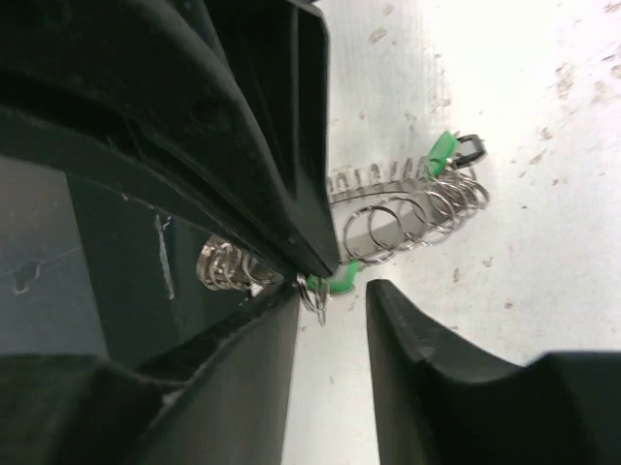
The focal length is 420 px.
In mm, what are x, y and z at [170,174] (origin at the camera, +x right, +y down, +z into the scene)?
(-30, -12, 93)

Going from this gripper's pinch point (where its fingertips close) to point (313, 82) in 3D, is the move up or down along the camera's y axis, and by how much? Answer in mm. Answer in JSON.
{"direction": "up", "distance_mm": 63}

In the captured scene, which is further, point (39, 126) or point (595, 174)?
point (595, 174)

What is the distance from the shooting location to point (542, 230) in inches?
11.09

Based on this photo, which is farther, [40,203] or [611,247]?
[40,203]

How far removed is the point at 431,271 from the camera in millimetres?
305

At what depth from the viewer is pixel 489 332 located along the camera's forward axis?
1.011 ft

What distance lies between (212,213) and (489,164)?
229mm

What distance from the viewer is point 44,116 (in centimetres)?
7.2

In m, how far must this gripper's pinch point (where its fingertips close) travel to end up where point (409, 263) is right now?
0.17

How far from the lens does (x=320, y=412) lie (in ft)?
1.17

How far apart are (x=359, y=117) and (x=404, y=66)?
44 millimetres

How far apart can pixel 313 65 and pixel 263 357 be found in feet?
0.27

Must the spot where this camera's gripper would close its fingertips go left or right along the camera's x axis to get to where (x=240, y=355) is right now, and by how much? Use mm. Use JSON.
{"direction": "left", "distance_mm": 20}

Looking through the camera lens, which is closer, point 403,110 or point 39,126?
point 39,126

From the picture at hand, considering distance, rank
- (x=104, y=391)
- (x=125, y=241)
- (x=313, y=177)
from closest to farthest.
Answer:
(x=104, y=391) < (x=313, y=177) < (x=125, y=241)

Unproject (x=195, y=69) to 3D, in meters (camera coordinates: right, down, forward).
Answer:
(-0.017, -0.025, 0.066)

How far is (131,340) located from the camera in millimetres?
370

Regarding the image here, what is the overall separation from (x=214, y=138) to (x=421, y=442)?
0.07 meters

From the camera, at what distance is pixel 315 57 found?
123 millimetres

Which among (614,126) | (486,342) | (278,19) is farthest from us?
(486,342)

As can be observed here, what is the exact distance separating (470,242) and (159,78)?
268 millimetres

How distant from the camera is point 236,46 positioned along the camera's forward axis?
102mm

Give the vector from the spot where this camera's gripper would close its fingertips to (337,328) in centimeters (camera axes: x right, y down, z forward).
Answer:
(1.4, 5.8, 18.2)

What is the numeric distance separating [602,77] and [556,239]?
0.11 m

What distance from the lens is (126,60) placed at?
6.1 centimetres

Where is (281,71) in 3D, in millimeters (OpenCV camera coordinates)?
(-7, -40, 106)
